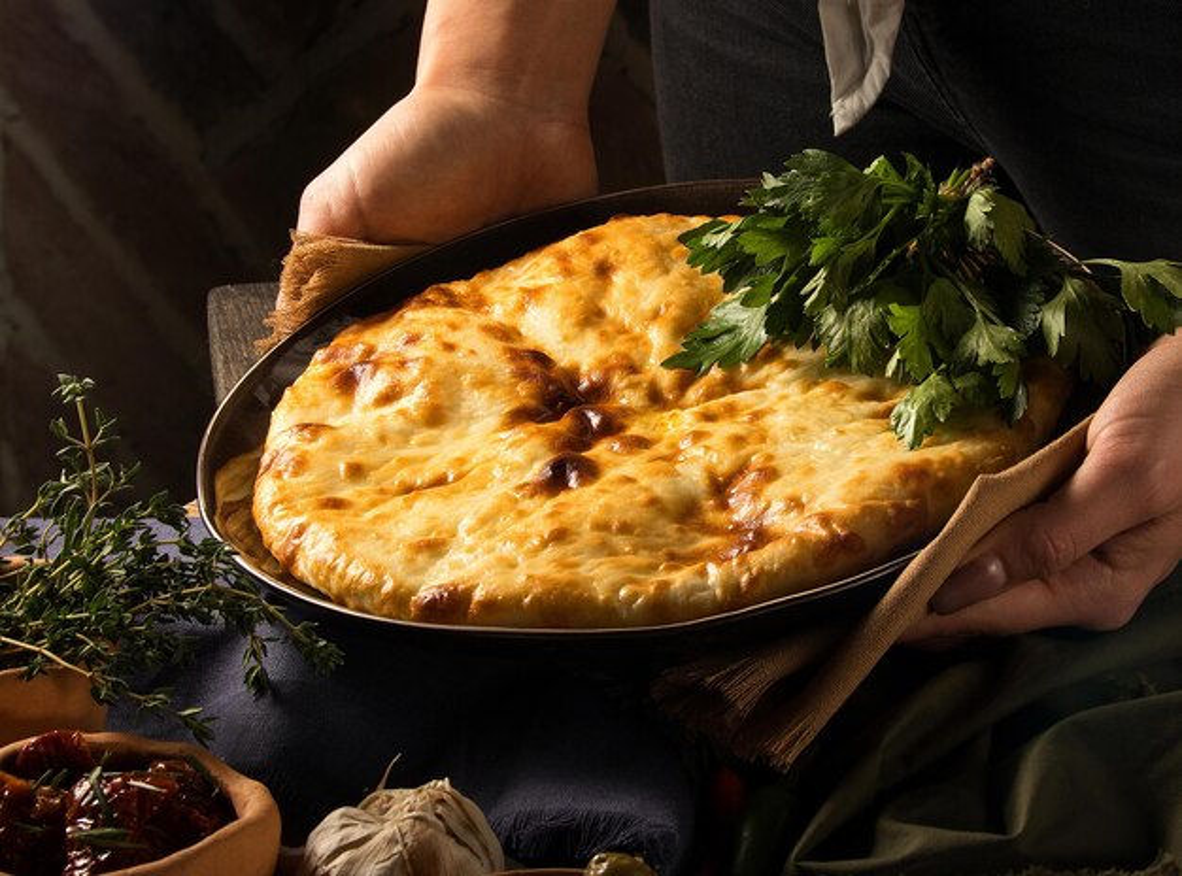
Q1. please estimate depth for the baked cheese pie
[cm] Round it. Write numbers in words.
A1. eighty-two centimetres

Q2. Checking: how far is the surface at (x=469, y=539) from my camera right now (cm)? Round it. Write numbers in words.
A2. seventy-eight centimetres

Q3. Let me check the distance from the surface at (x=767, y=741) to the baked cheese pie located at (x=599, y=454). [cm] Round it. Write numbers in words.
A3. thirteen centimetres

